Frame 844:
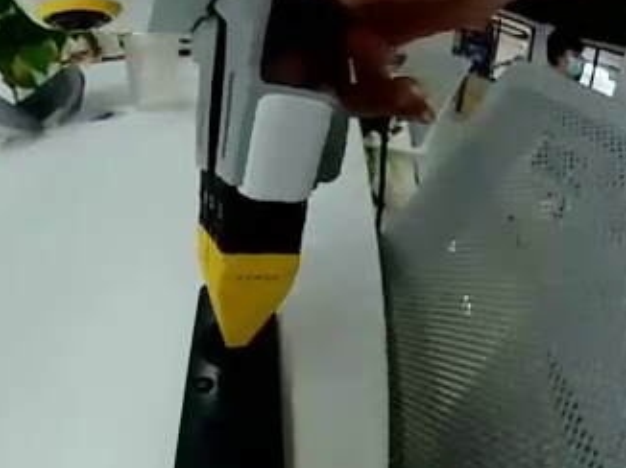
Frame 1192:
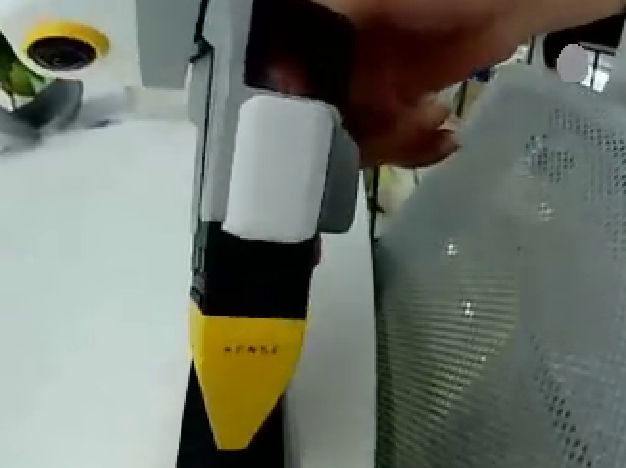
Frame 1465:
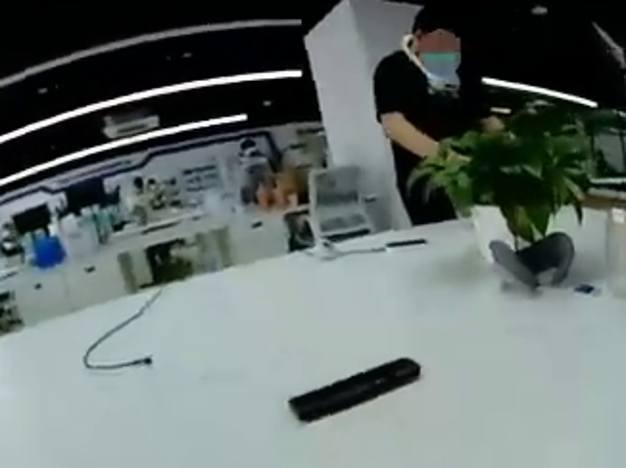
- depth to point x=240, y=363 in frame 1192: 93 mm
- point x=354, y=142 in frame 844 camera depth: 490 mm
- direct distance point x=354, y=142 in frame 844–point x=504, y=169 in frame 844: 302 mm
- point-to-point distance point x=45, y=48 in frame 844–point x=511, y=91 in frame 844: 605 mm
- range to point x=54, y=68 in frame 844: 510 mm
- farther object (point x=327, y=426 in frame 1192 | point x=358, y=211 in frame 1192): Point x=358, y=211 in frame 1192
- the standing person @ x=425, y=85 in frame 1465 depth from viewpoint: 1538 mm
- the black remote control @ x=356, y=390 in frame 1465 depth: 392 mm
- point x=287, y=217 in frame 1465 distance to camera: 2882 mm
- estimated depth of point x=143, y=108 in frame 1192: 560 mm
